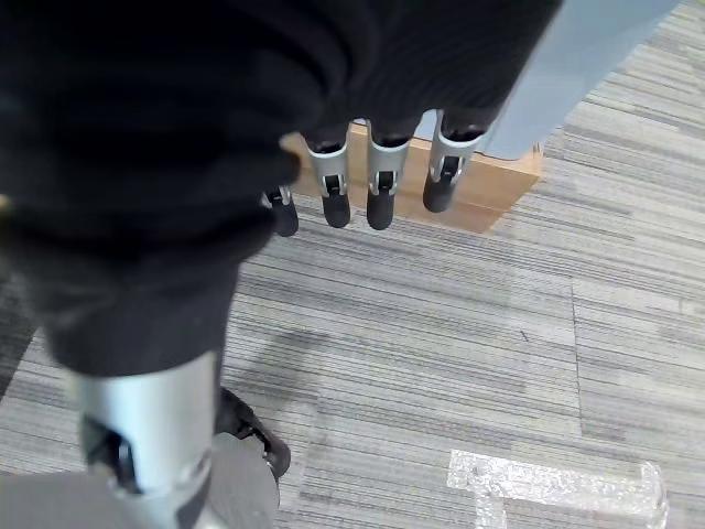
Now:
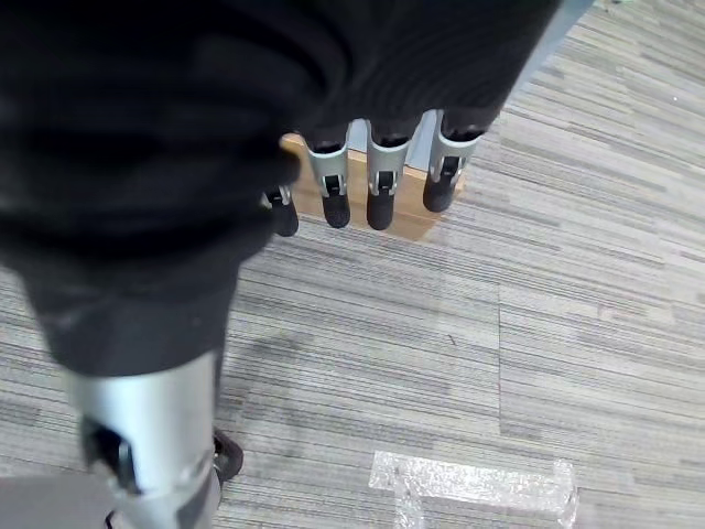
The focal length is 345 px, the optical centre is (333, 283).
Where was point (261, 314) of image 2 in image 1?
[330, 310]
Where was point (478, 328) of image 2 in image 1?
[552, 324]
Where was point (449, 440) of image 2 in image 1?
[528, 440]
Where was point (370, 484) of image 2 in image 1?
[448, 483]
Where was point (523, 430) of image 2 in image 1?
[606, 431]
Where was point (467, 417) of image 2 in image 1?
[546, 416]
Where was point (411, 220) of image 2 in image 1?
[476, 212]
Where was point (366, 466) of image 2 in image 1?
[443, 465]
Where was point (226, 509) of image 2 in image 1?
[307, 504]
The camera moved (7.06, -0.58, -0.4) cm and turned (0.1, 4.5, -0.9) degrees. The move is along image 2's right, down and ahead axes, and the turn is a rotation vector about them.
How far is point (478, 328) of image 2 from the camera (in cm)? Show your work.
Same point in image 1: (552, 324)
Lens distortion: small
Without the rotation = (552, 324) rotated by (-0.1, -4.5, 0.9) degrees = (515, 326)
Parallax in x = 515 − 478 = 37 px
Pixels from centre = 515 − 333 = 182 px
Depth = (focal length × move right − pixels from centre × move ahead) ÷ parallax = (345 × 7.06 − 182 × (-0.4)) ÷ 37 = (2435.7 − (-72.8)) ÷ 37 = 2508.5 ÷ 37 = 67.8 cm
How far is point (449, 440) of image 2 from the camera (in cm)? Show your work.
Same point in image 1: (528, 440)
Lens distortion: small
Without the rotation = (528, 440) rotated by (-0.1, -4.5, 0.9) degrees = (491, 437)
Parallax in x = 491 − 449 = 42 px
Pixels from centre = 491 − 333 = 158 px
Depth = (focal length × move right − pixels from centre × move ahead) ÷ parallax = (345 × 7.06 − 158 × (-0.4)) ÷ 42 = (2435.7 − (-63.2)) ÷ 42 = 2498.9 ÷ 42 = 59.5 cm
